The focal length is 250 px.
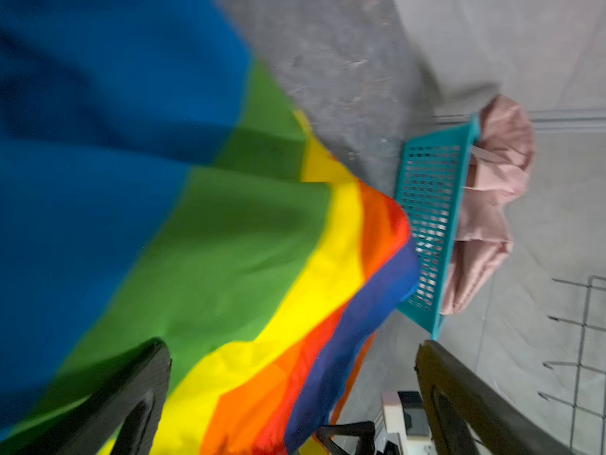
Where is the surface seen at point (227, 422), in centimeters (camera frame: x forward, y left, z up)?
(17.2, 5.0, -12.1)

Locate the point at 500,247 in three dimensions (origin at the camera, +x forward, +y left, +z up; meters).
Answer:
(0.398, -0.298, -0.027)

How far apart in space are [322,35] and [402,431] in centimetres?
37.8

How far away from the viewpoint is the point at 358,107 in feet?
0.982

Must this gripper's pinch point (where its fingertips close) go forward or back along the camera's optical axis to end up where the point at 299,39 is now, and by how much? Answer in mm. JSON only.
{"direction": "forward", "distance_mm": 104}

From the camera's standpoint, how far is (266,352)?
0.494 feet

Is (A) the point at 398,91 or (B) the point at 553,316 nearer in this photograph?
(A) the point at 398,91

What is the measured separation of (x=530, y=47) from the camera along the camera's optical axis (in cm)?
41.0

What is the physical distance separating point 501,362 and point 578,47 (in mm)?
611

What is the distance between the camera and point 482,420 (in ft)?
0.216

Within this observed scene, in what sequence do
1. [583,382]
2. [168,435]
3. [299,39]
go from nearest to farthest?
1. [168,435]
2. [299,39]
3. [583,382]

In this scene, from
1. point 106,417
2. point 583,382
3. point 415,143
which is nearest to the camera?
point 106,417

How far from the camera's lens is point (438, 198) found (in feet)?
1.343

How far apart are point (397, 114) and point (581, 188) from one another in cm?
49.2

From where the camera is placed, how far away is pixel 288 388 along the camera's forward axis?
23.2 cm

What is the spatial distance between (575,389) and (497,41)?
666 millimetres

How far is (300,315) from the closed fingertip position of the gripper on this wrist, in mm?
61

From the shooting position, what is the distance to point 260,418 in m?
0.203

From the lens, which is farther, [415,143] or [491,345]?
[491,345]

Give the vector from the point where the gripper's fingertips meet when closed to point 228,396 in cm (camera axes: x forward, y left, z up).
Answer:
(6.6, 4.3, -5.1)

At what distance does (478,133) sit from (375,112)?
27.5cm

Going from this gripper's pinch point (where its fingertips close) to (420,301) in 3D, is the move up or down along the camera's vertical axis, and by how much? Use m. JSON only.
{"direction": "down", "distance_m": 0.065}

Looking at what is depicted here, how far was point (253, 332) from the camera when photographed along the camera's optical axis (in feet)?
0.443

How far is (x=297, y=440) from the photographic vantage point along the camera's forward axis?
293mm

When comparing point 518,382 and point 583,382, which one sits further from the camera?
point 518,382

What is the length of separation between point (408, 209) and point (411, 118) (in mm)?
167

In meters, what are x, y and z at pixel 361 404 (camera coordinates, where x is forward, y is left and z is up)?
(0.543, -0.120, -0.340)
